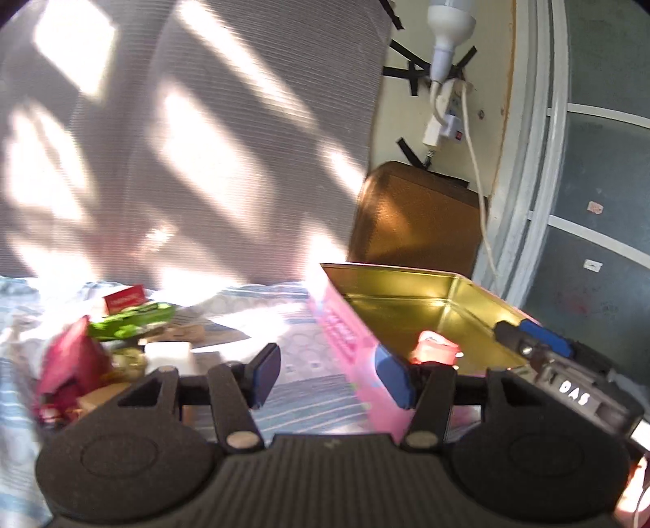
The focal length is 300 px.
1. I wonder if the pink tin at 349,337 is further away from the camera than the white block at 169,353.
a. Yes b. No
a
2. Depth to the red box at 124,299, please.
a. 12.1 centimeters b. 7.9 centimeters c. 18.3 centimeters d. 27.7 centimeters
d
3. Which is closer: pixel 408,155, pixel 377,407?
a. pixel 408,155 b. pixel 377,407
b
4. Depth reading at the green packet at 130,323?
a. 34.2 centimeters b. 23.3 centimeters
b
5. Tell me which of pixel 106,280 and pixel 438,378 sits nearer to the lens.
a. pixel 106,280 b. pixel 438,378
b
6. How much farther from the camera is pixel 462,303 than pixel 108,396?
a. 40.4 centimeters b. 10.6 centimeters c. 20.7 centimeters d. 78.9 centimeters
a
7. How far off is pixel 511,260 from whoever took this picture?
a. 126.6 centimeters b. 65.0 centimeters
b
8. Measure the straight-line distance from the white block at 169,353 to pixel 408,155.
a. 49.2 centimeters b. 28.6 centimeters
a
